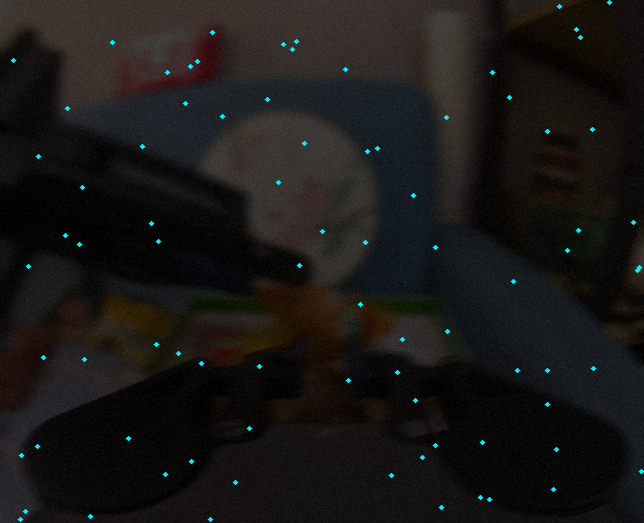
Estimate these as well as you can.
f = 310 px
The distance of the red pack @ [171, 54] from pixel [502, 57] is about 47.6 cm.
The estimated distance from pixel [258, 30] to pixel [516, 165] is 44.2 cm.
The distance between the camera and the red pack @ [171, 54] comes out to 33.0 cm.
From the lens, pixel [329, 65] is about 38.6 cm away.
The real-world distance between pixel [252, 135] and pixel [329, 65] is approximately 19.0 cm.
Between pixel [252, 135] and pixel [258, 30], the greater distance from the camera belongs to pixel [258, 30].
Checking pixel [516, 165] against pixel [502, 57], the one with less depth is pixel [502, 57].
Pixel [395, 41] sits 37.0 cm from the camera.
